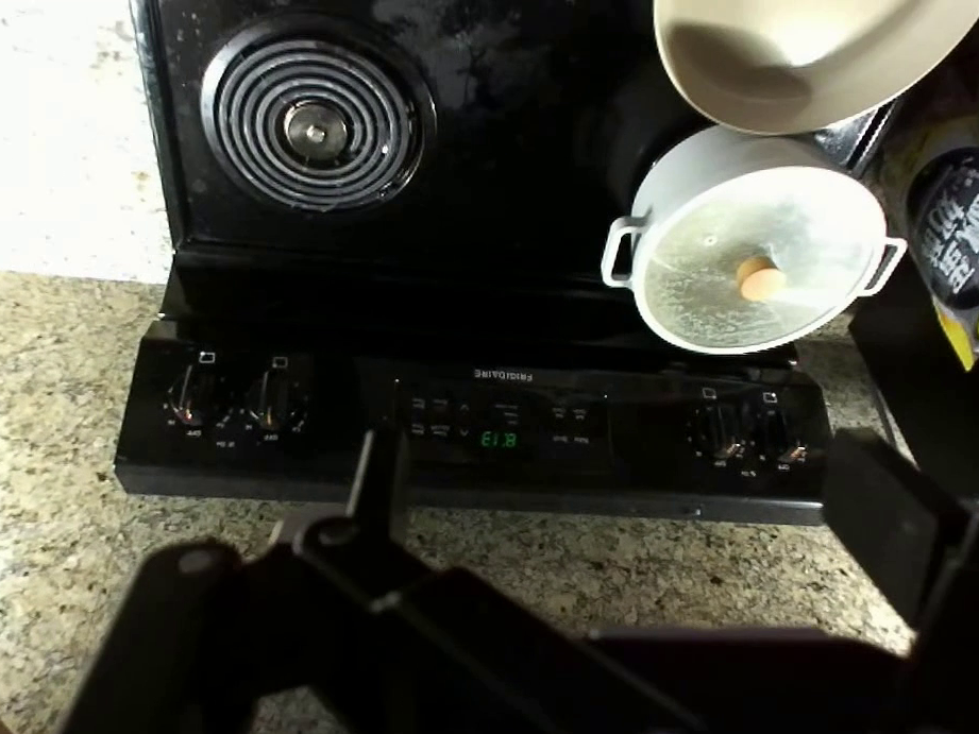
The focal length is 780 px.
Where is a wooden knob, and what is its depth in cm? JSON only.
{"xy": [761, 278], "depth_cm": 78.2}
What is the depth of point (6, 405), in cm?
84.5
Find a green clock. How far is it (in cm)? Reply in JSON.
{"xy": [499, 439], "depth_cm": 81.2}
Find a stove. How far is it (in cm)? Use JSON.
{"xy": [513, 191], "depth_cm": 86.3}
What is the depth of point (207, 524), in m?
0.794
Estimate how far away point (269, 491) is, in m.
0.773
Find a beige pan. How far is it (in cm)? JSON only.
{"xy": [811, 64], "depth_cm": 76.8}
